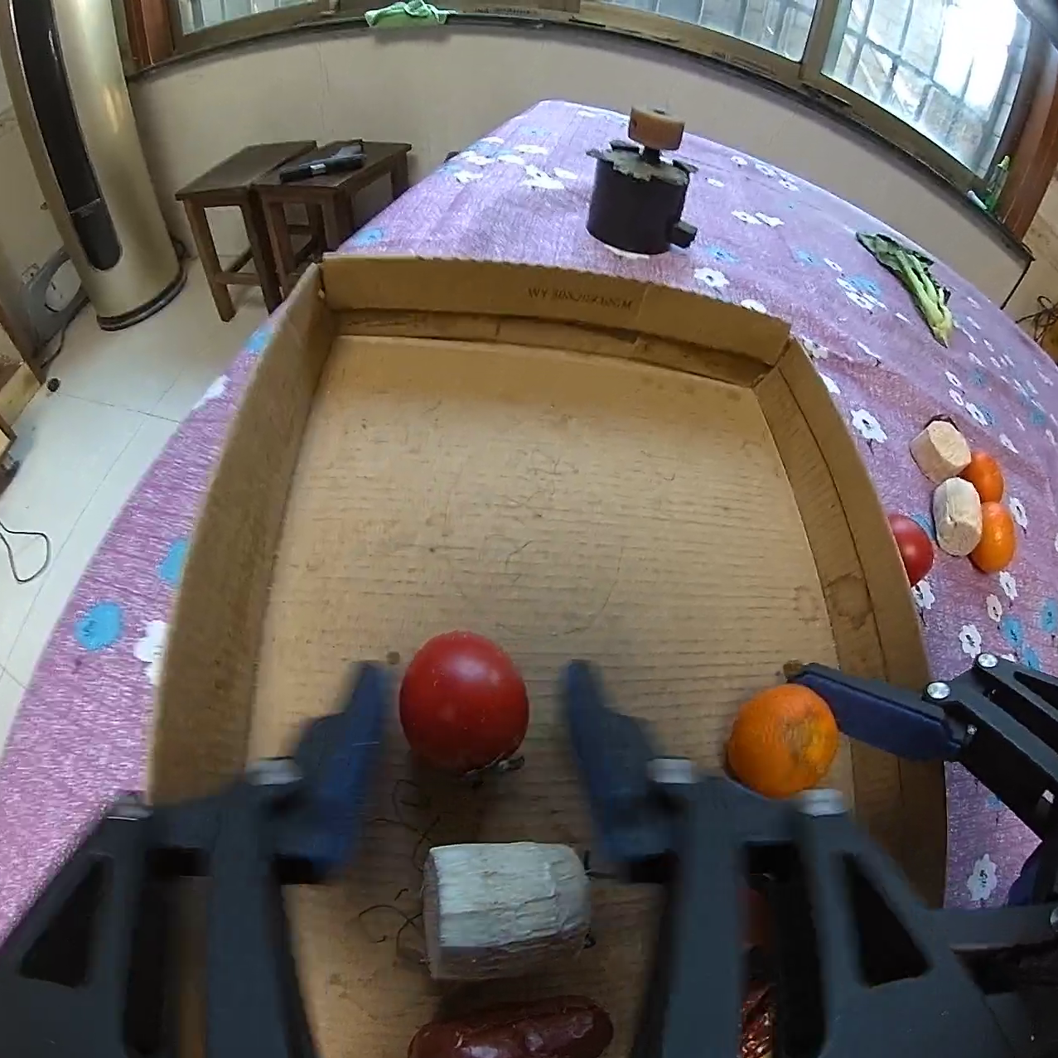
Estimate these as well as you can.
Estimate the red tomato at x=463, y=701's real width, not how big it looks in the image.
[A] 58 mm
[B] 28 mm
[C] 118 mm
B
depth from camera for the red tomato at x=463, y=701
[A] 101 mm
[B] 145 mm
A
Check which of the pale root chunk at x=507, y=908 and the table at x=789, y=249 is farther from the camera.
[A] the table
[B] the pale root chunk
A
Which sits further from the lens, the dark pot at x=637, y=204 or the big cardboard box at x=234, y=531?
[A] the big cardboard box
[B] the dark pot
B
